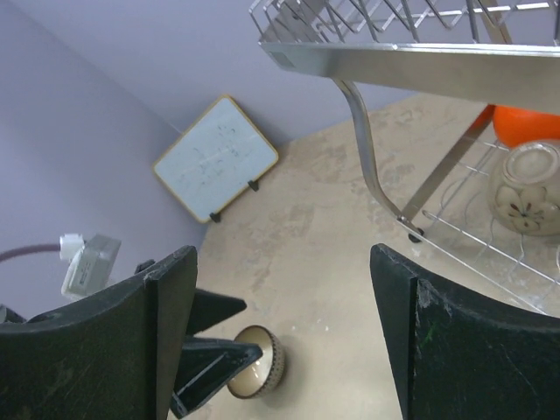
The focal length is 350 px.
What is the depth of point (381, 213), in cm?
59.2
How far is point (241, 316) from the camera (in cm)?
70.7
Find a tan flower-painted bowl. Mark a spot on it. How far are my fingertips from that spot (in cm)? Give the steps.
Where the fingertips would meet: at (283, 251), depth ≈ 15.0 cm
Tan flower-painted bowl: at (523, 185), depth ≈ 34.7 cm
Ahead = object depth - fingertip depth = 34.7 - 15.0 = 19.7 cm
Right of the fingertips ≈ 24.4 cm
Down from the fingertips ≈ -4.5 cm
Distance = sqrt(ahead^2 + right^2 + down^2) = sqrt(19.7^2 + 24.4^2 + (-4.5)^2) = 31.7 cm
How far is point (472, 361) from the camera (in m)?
0.068
